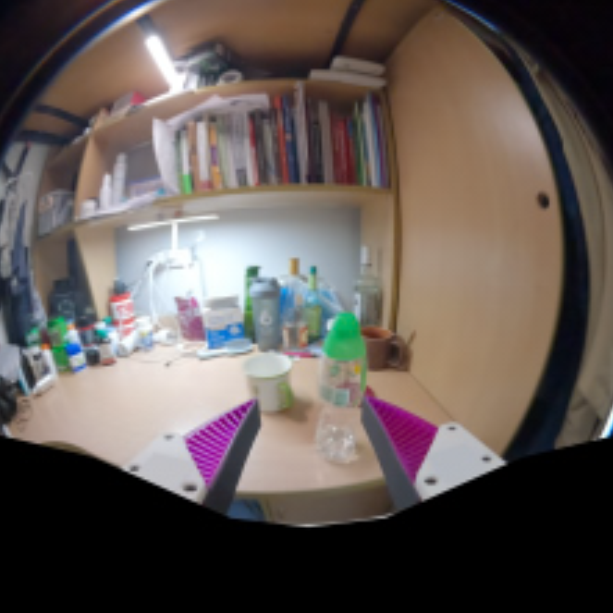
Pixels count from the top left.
1. Which is more close to camera, the point at (117, 251) or the green cap at (342, 334)? Answer in JSON.
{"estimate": "green cap at (342, 334)"}
2. Let me check the distance from the light wooden desk at (137, 409) to the green cap at (342, 334). I need it in inches. Answer in JSON.
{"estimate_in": 18.4}
3. Q: distance between the point at (461, 192) and the pale cup at (270, 381) (inches)? Answer in JSON.
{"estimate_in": 19.3}
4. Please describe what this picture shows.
A two-fingered gripper with magenta ridged pads is positioned before a cluttered wooden desk holding bottles and cups, with a shelf of books above.
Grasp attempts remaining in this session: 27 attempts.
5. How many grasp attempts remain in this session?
There are 27 attempts remaining in this session.
6. How far does the camera sit from the pale cup at (270, 381) (inches)? Answer in JSON.
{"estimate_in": 16.5}
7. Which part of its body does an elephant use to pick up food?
Its trunk
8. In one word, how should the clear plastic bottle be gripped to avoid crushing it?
Gently
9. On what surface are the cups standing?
A light wooden desk
